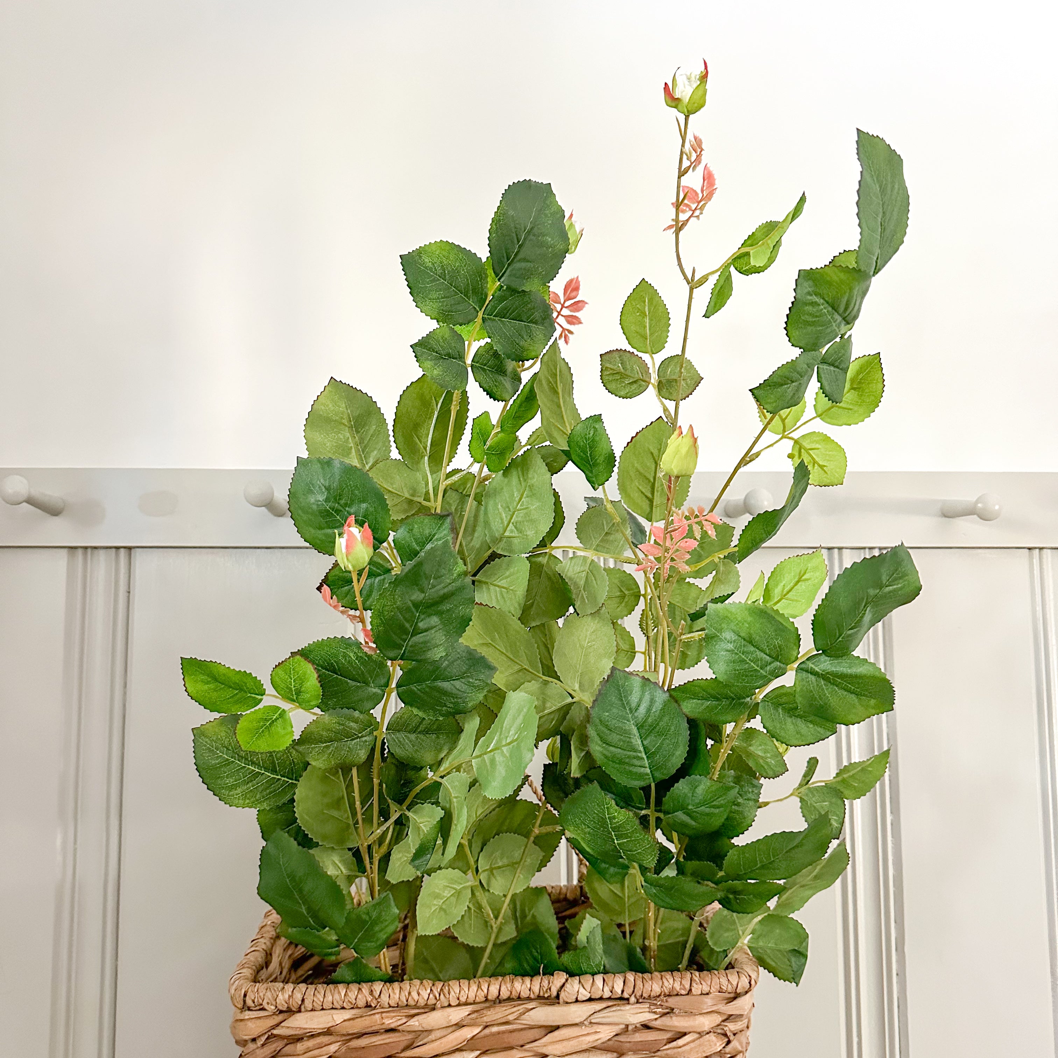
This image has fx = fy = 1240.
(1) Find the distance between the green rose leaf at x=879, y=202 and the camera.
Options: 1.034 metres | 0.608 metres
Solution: 0.608 metres
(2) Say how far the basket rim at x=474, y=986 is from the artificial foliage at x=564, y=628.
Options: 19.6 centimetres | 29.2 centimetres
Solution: 19.6 centimetres
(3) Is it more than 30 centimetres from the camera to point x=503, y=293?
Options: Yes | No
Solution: Yes
